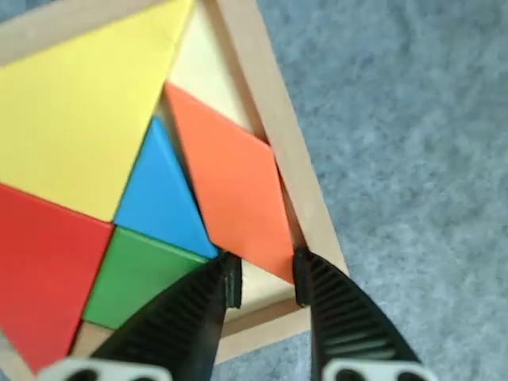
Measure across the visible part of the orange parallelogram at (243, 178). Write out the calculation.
True size: about 2.7 cm
Opposite edges: (194, 193), (277, 169)
Size in pixels = sqrt((277 - 194)^2 + (193 - 169)^2) = 86 px
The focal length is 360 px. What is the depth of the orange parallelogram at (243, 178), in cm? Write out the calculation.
Depth = focal length * true size / size in pixels = 360 * 2.7 / 86 = 11.3 cm
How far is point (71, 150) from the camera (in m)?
0.100
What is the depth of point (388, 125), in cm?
11.4
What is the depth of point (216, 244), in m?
0.116
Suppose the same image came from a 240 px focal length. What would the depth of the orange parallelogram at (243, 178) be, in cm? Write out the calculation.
Depth = focal length * true size / size in pixels = 240 * 2.7 / 86 = 7.5 cm
